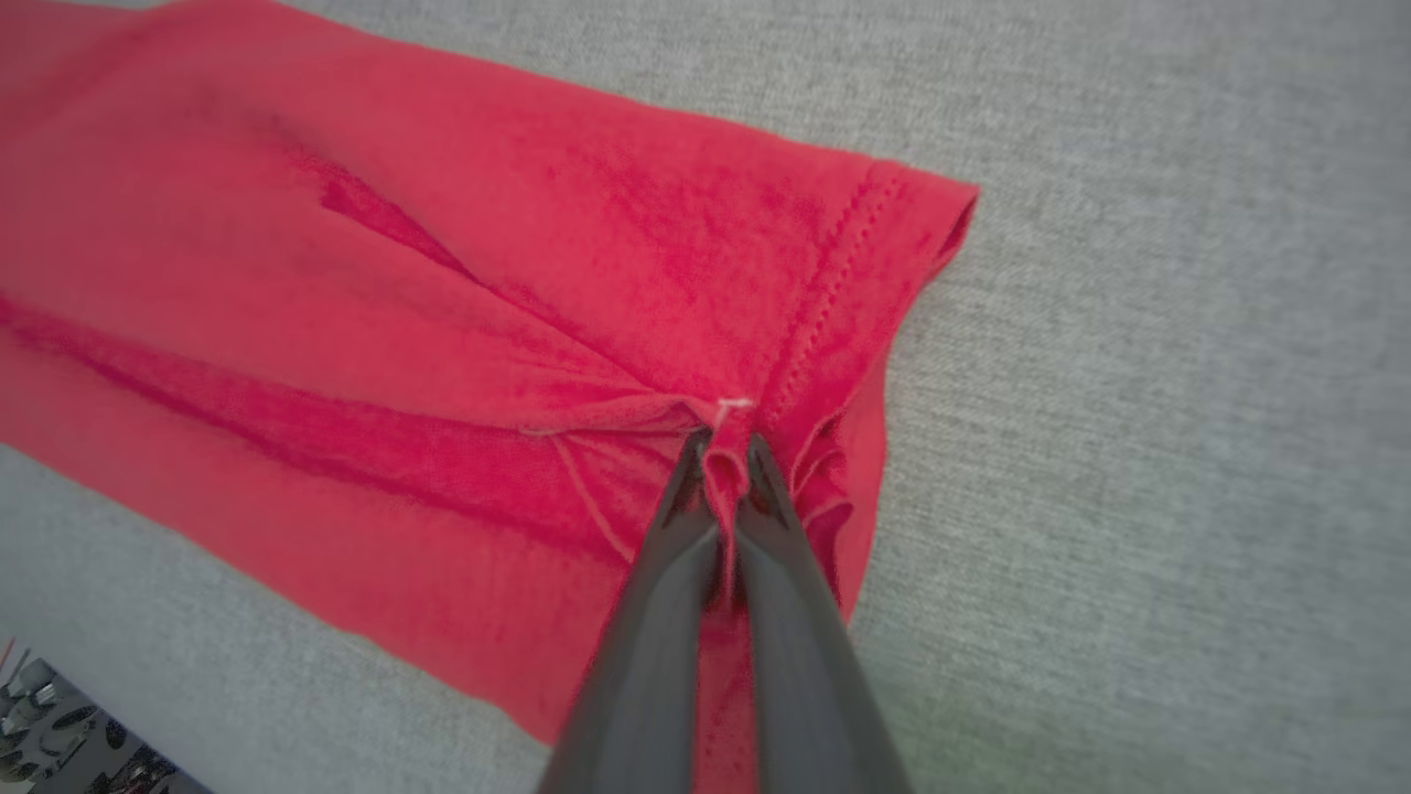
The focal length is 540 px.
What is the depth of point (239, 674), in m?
0.139
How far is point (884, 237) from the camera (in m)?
0.096
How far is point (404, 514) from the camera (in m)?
0.123
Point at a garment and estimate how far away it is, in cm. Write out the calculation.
Position in the image: (389, 442)
Edge pixels: (352, 631), (497, 65)
Size in pixels = √((497 − 352)² + (631 − 65)²) = 584 px
Actual size ≈ 13.6 cm
Distance = focal length × actual size ÷ size in pixels = 540 × 13.6 ÷ 584 = 12.6 cm
